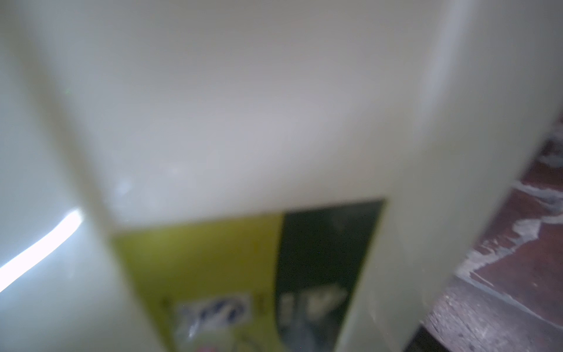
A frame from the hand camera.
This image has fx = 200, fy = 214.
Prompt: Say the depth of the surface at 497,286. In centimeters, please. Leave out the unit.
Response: 12.4

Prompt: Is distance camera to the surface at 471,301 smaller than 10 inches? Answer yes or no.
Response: yes

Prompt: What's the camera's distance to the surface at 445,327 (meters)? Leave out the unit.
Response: 0.147

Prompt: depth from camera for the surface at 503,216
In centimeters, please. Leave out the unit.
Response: 11.9

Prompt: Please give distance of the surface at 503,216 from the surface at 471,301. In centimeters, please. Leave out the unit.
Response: 5.9

